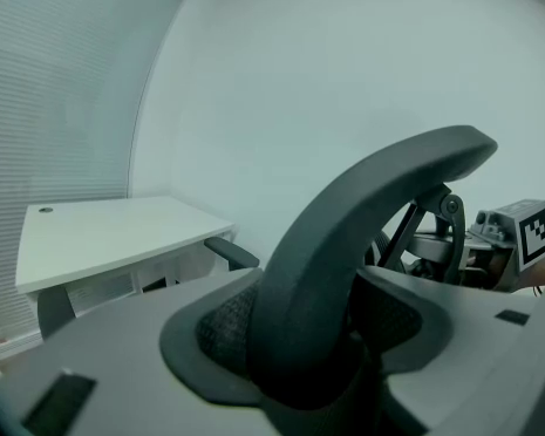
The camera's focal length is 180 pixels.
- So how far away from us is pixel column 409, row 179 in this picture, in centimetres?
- roughly 5.4 centimetres
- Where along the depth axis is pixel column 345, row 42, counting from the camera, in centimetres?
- roughly 50.4 centimetres
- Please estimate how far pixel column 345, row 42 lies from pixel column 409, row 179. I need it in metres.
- roughly 0.921 metres
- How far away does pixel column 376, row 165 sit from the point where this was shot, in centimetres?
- roughly 6.0 centimetres
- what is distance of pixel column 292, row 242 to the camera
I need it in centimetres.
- roughly 7.3 centimetres
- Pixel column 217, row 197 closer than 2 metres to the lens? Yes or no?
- yes
